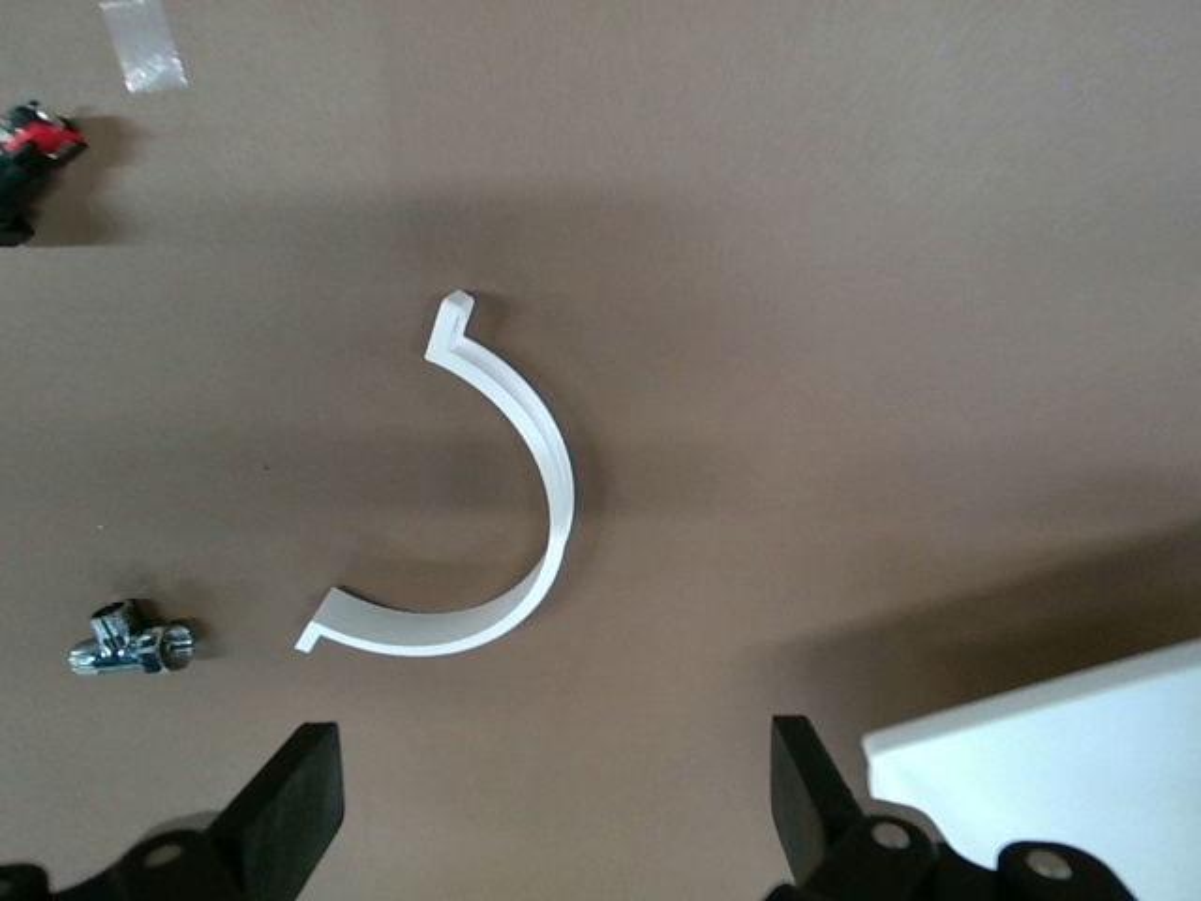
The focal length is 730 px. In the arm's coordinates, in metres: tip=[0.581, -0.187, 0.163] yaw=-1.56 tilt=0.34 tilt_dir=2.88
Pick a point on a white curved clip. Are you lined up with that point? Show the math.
White curved clip: pixel (560, 496)
Going straight down, the gripper lands at: (618, 442)
Gap right in the picture ≈ -0.023 m
Gap up in the picture ≈ -0.018 m
Picture right, in the arm's axes = (cos(yaw), sin(yaw)) = (cos(-1.56), sin(-1.56)) = (0.011, -1.000)
Picture up, in the arm's axes = (-sin(yaw), cos(yaw)) = (1.000, 0.011)
Move = gap right × picture right + gap up × picture up = -0.023 × (0.011, -1.000) + (-0.018) × (1.000, 0.011) = (-0.018, 0.023) m
Goal = tip + move = (0.581, -0.187) + (-0.018, 0.023) = (0.563, -0.164) m
Length of the move = √((-0.018)² + 0.023²) = 0.029 m
Lined up (within 0.02 m)? 0.029 ≥ 0.02, so no
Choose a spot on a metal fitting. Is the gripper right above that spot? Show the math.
Metal fitting: pixel (128, 639)
Going straight down, the gripper lands at: (618, 442)
Gap right in the picture ≈ -0.253 m
Gap up in the picture ≈ -0.106 m
Picture right, in the arm's axes = (cos(yaw), sin(yaw)) = (cos(-1.56), sin(-1.56)) = (0.011, -1.000)
Picture up, in the arm's axes = (-sin(yaw), cos(yaw)) = (1.000, 0.011)
Move = gap right × picture right + gap up × picture up = -0.253 × (0.011, -1.000) + (-0.106) × (1.000, 0.011) = (-0.109, 0.252) m
Goal = tip + move = (0.581, -0.187) + (-0.109, 0.252) = (0.472, 0.065) m
Length of the move = √((-0.109)² + 0.252²) = 0.275 m
Lined up (within 0.02 m)? 0.275 ≥ 0.02, so no
